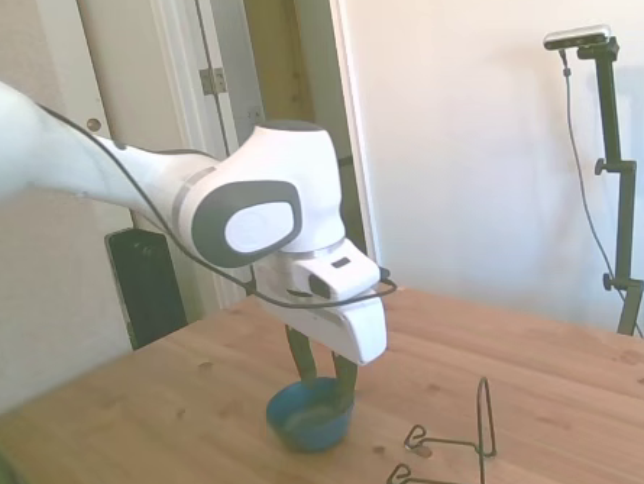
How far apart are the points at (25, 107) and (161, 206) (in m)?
0.19
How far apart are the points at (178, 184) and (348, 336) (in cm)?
23.6
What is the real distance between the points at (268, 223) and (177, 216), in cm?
9.2
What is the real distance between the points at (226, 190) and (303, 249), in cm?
11.4
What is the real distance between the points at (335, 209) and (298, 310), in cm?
14.6
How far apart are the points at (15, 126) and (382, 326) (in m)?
0.38
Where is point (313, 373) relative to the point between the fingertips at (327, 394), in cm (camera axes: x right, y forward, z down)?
-2.0, 1.4, -2.3
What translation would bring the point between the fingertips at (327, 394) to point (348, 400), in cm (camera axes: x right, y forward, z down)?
2.8, -2.8, -0.2
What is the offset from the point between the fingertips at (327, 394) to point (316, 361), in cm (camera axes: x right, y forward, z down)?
-1.6, 1.4, -3.8
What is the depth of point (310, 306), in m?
0.65
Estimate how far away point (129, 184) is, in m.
0.57
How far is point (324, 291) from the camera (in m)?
0.59
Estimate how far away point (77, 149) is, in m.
0.52
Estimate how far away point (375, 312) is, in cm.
60.3
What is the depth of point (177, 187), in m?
0.57
